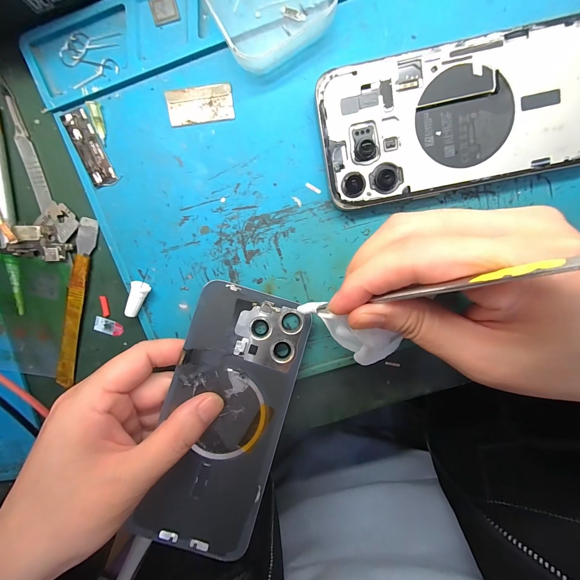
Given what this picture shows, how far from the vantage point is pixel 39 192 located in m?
0.17

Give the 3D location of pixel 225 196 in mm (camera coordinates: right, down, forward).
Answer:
(-41, -59, 172)

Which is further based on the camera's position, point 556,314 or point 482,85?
point 482,85

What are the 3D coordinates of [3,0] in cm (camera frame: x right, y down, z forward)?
(-14.1, -14.3, 13.5)

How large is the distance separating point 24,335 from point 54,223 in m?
0.08

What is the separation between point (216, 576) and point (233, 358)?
194 mm

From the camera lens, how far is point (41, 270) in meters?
0.18

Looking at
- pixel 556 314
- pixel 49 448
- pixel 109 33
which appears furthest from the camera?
pixel 109 33

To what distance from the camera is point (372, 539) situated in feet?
0.74

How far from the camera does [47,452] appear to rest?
13.3 cm

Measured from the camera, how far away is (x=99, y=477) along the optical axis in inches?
5.27

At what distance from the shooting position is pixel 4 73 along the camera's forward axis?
0.16 m

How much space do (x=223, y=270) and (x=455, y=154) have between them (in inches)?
6.12

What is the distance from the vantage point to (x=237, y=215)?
174 millimetres

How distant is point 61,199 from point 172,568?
0.31m

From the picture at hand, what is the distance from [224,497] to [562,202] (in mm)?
272

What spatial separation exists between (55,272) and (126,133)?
0.10 m

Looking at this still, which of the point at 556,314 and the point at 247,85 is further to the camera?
the point at 247,85

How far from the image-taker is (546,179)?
0.16m

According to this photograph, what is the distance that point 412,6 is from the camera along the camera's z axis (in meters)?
0.15

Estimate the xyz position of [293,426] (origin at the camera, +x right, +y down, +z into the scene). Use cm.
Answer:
(0.2, 9.8, 19.6)

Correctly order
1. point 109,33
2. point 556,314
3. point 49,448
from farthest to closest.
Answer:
point 109,33 → point 49,448 → point 556,314

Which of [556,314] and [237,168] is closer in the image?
[556,314]
